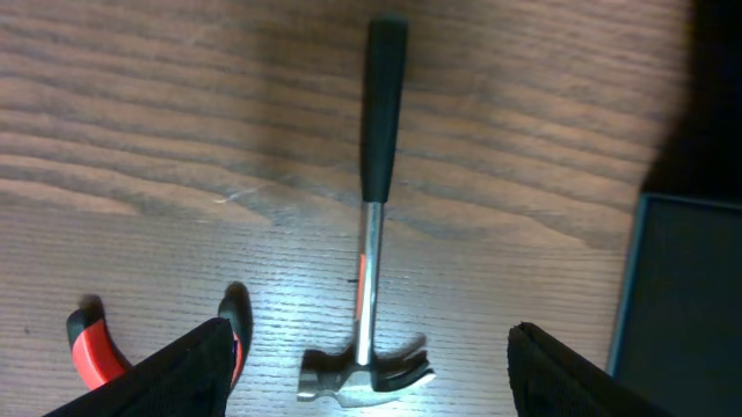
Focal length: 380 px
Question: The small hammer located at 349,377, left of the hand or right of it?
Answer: left

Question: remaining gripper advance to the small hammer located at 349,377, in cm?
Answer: 5.8

